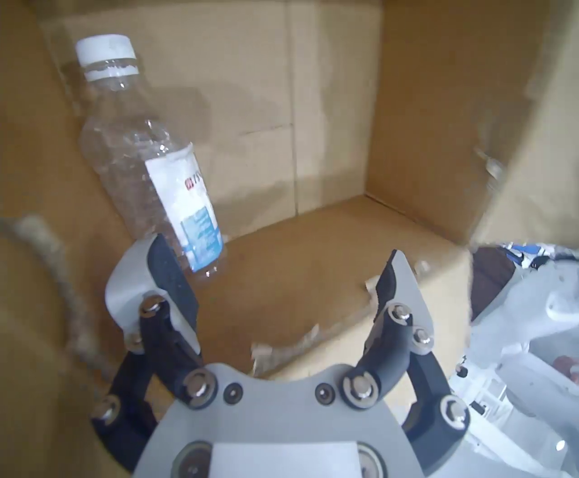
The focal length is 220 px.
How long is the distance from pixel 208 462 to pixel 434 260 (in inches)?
9.32

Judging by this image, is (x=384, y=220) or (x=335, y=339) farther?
(x=384, y=220)

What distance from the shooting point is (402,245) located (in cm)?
23.3

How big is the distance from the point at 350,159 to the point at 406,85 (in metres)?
0.101

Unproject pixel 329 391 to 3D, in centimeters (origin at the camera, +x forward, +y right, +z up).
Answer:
(6.1, 1.4, -4.3)

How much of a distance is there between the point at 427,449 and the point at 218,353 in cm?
13.6

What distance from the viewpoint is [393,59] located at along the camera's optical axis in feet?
0.787

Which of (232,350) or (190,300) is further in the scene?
(232,350)

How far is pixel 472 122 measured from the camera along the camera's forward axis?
0.193 m

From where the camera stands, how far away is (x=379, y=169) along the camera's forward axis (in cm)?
29.4

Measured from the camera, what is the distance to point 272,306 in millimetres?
186

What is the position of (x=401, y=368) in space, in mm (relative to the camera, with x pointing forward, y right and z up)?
(67, 38, -41)

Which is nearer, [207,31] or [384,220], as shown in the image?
[207,31]

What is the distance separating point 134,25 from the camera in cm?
13.7

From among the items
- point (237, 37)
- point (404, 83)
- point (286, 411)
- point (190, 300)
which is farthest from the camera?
point (404, 83)

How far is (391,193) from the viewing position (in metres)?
0.285

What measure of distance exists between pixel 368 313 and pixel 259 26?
0.869 ft

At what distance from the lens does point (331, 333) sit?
16.5 centimetres

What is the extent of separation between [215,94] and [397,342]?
0.222m

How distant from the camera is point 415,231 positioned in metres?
0.249

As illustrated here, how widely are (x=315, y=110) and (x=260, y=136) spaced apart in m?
0.077

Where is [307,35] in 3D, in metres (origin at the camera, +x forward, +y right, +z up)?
(0.205, 0.025, 0.205)

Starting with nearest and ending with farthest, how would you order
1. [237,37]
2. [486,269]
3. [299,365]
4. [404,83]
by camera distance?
[299,365] < [237,37] < [404,83] < [486,269]
